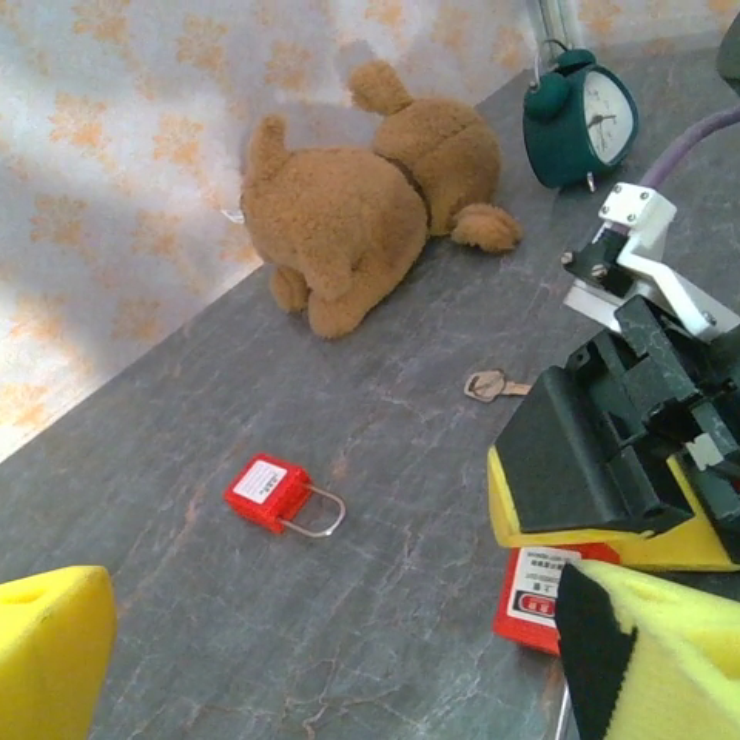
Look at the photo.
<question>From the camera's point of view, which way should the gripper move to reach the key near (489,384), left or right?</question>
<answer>Right.</answer>
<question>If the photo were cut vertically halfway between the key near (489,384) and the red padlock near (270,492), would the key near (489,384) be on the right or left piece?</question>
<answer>Right.</answer>
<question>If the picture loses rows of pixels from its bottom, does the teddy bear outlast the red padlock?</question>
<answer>Yes.</answer>
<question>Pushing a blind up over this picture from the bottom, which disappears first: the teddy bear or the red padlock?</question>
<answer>The red padlock.</answer>
